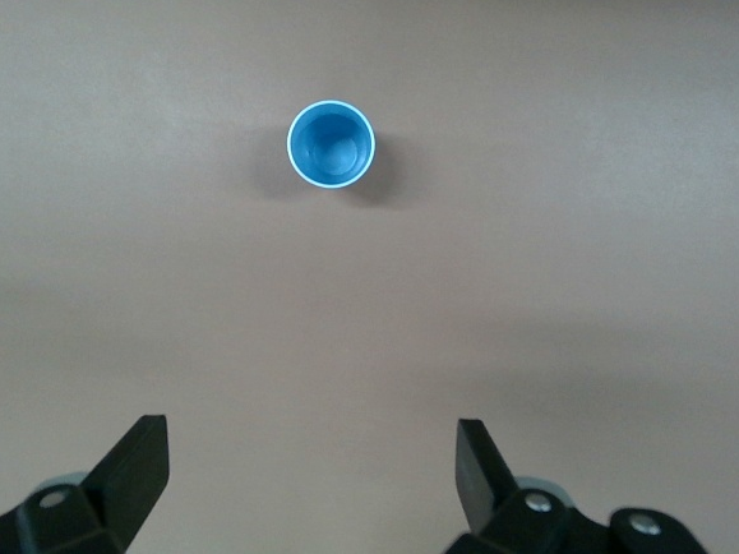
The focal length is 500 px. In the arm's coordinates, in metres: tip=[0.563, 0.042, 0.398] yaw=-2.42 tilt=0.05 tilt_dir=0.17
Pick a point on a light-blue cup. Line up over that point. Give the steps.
Light-blue cup: at (329, 139)
Going straight down, the gripper lands at: (351, 270)
Offset right in the picture ≈ -0.021 m
Offset up in the picture ≈ 0.146 m
Picture right, in the arm's axes = (cos(yaw), sin(yaw)) = (cos(-2.42), sin(-2.42)) = (-0.751, -0.661)
Picture up, in the arm's axes = (-sin(yaw), cos(yaw)) = (0.661, -0.751)
Move = offset right × picture right + offset up × picture up = -0.021 × (-0.751, -0.661) + 0.146 × (0.661, -0.751) = (0.112, -0.096) m
Goal = tip + move = (0.563, 0.042) + (0.112, -0.096) = (0.675, -0.054) m
Distance to move = √(0.112² + (-0.096)²) = 0.148 m
Already lined up (within 0.02 m)? 0.148 ≥ 0.02, so no
